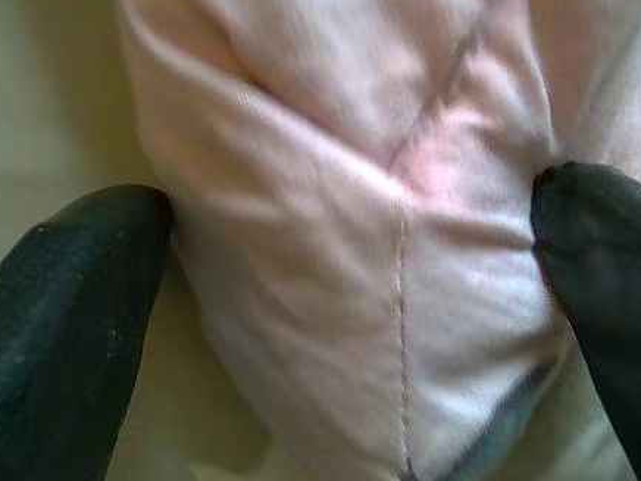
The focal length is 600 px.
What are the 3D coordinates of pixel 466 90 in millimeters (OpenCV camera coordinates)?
(21, -22, 82)

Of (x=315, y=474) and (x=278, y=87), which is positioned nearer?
(x=278, y=87)

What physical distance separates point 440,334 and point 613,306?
2.4cm

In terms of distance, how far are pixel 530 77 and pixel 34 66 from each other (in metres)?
0.084

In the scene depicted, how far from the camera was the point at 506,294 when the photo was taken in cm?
9.1

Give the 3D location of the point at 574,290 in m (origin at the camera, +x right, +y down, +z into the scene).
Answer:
(0.039, 0.008, 0.089)

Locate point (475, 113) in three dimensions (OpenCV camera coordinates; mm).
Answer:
(23, -18, 84)

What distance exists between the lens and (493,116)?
0.085 m

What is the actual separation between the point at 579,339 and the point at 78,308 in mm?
70

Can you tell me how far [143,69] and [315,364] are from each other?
0.048 metres

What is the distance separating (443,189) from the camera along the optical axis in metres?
0.083

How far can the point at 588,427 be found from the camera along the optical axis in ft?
0.362

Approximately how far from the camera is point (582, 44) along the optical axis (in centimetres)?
8.2

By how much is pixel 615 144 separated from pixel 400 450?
0.060m

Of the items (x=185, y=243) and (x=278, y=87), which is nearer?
(x=278, y=87)

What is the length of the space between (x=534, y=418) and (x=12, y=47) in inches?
4.62

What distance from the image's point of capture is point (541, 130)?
8.9 centimetres

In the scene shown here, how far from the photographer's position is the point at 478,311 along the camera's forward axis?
8.8 centimetres

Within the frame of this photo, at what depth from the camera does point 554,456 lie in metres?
0.114

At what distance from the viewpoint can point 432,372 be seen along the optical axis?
0.279ft
